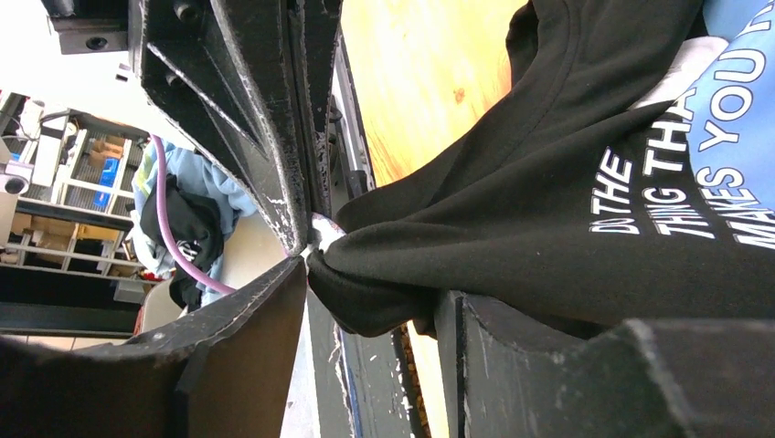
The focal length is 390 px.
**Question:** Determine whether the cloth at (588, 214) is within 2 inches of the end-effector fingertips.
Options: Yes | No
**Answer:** No

